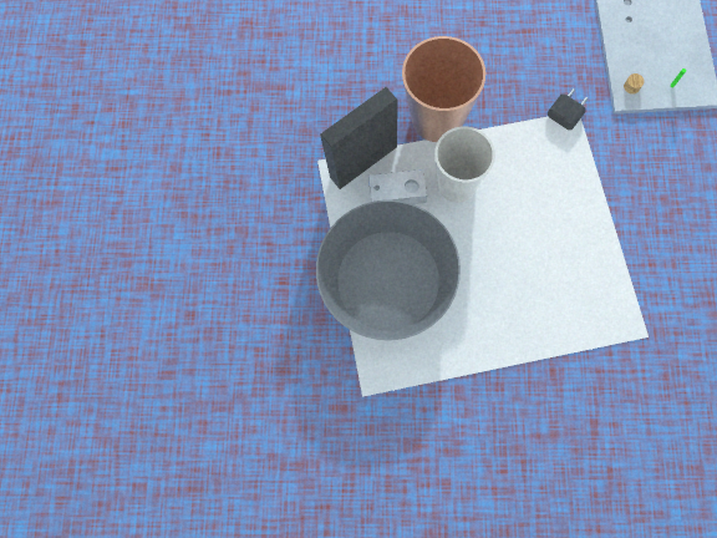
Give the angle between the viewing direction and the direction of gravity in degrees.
14
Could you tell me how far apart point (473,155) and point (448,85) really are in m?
0.103
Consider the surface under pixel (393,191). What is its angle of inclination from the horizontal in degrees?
0
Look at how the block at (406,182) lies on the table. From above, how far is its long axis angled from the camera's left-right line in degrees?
6
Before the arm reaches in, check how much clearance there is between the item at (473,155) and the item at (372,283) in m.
0.039
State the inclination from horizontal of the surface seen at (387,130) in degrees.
90
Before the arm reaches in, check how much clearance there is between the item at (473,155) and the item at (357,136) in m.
0.055
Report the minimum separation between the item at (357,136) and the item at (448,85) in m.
0.018
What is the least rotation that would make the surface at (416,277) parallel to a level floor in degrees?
0
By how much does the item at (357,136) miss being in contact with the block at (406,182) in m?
0.014
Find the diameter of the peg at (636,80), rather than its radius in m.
0.020
